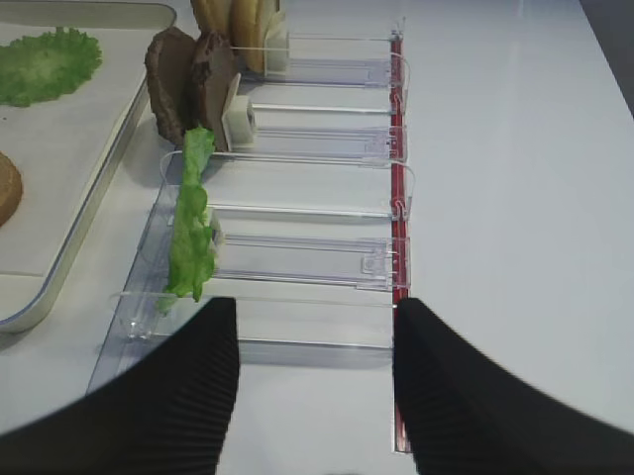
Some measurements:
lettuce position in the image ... 190,223
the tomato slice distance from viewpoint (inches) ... Not in view
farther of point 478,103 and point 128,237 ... point 478,103
